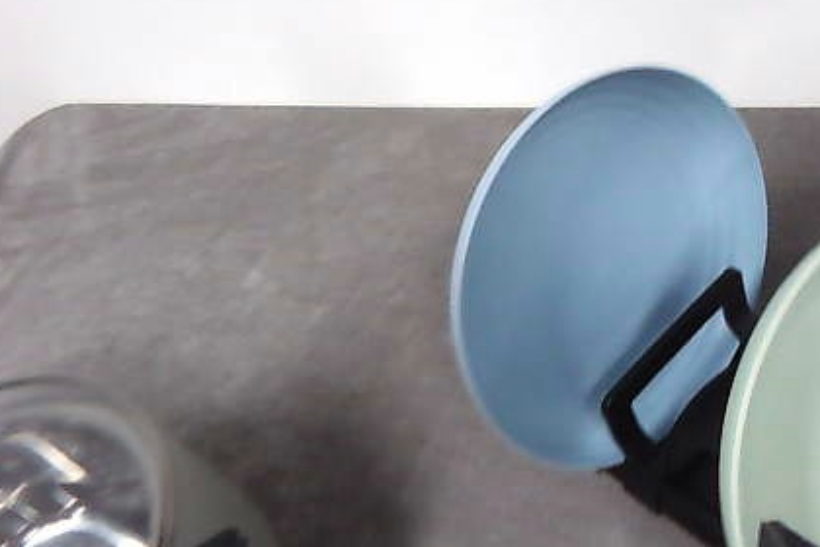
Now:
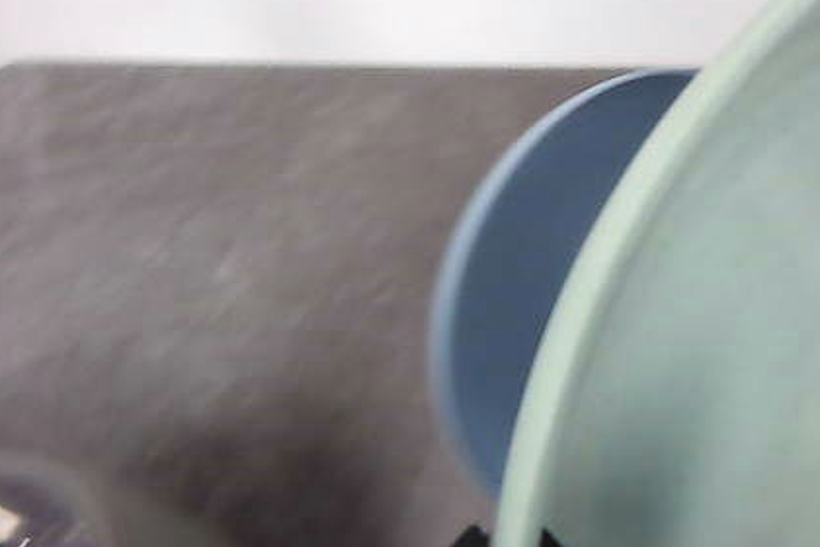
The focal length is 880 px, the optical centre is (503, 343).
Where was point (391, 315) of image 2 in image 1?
[403, 313]
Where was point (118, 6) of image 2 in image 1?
[165, 53]
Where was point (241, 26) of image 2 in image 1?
[275, 71]
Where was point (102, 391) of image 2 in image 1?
[135, 381]
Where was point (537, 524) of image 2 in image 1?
moved
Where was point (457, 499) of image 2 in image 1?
[459, 465]
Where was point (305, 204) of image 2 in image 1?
[328, 221]
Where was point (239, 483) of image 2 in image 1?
[259, 456]
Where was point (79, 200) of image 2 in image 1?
[119, 220]
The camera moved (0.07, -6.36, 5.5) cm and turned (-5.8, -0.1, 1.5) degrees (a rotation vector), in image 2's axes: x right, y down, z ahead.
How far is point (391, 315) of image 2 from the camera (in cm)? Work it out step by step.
Same point in image 1: (403, 313)
Lens distortion: small
Without the rotation = (403, 313) rotated by (5.8, 0.1, -1.5) degrees = (402, 226)
Disparity in y = 226 - 315 = -89 px
Pixels from centre = 226 - 343 = -117 px
Depth = (focal length * move down - pixels from centre * move ahead) / disparity = (880 * (-6.36) - (-117) * 5.5) / (-89) = (-5596.8 - (-643.5)) / (-89) = -4953.3 / (-89) = 55.7 cm
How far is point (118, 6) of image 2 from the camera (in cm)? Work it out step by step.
Same point in image 1: (165, 53)
Lens distortion: small
Without the rotation = (165, 53) rotated by (5.8, 0.1, -1.5) degrees = (145, -40)
Disparity in y = -40 - 6 = -46 px
Pixels from centre = -40 - 343 = -383 px
Depth = (focal length * move down - pixels from centre * move ahead) / disparity = (880 * (-6.36) - (-383) * 5.5) / (-46) = (-5596.8 - (-2106.5)) / (-46) = -3490.3 / (-46) = 75.9 cm
